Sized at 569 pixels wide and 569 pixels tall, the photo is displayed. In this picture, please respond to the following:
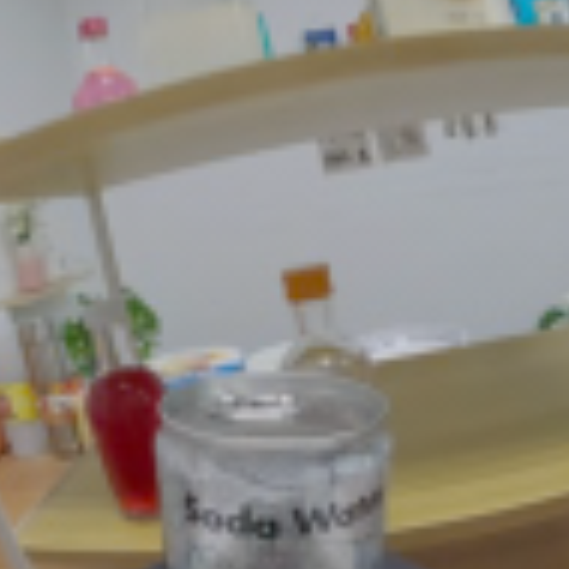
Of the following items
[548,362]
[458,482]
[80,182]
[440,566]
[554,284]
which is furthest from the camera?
[554,284]

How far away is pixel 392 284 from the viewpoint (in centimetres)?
201.7

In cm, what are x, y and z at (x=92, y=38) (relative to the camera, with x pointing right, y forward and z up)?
(-11.9, 29.0, 15.7)

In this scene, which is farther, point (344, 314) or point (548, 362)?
point (344, 314)

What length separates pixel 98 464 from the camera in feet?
0.91

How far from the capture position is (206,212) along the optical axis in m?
2.03

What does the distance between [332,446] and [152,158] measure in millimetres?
207

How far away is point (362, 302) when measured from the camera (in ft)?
6.70

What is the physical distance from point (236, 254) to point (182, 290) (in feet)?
0.89

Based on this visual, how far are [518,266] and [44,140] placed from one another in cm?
206.2

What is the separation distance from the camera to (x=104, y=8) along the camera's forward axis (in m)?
1.91

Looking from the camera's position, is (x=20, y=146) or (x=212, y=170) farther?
(x=212, y=170)

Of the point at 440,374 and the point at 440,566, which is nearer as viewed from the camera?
the point at 440,374

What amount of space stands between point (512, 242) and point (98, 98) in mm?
1946

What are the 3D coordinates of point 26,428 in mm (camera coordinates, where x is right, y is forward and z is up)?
(-366, 663, -204)

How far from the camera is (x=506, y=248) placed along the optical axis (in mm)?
1947

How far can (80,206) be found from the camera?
1.93 metres

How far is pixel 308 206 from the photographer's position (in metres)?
1.99

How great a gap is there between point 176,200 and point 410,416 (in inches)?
73.95

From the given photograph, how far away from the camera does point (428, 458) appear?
22.4 centimetres

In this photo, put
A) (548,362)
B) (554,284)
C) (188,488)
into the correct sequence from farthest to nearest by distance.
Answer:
(554,284), (548,362), (188,488)

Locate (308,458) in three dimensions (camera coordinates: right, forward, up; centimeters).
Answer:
(0.4, 8.6, -3.0)

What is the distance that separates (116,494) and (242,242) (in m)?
1.85
